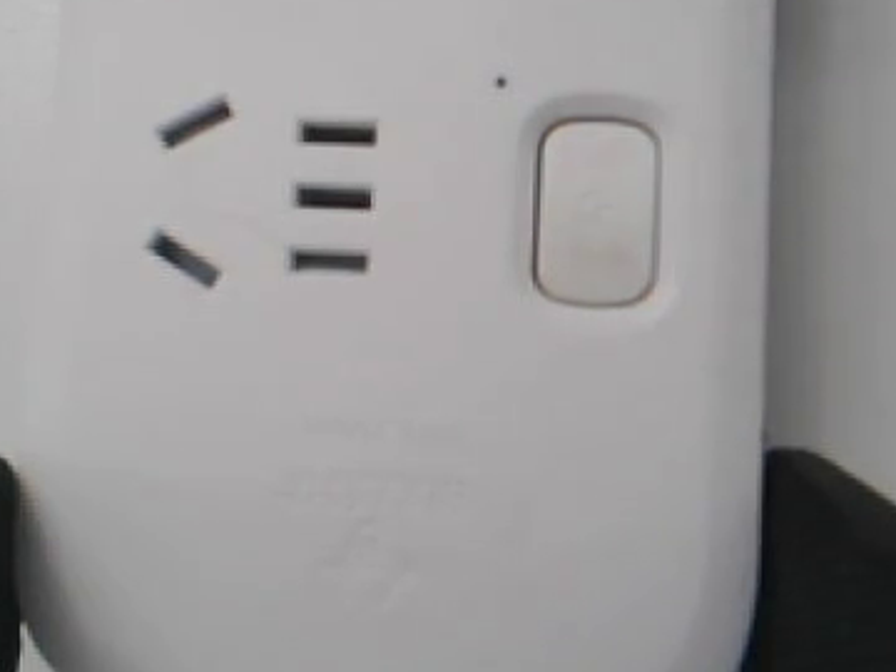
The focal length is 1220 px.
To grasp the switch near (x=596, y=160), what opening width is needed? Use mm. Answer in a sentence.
The width across the switch near (x=596, y=160) works out to 11 millimeters.
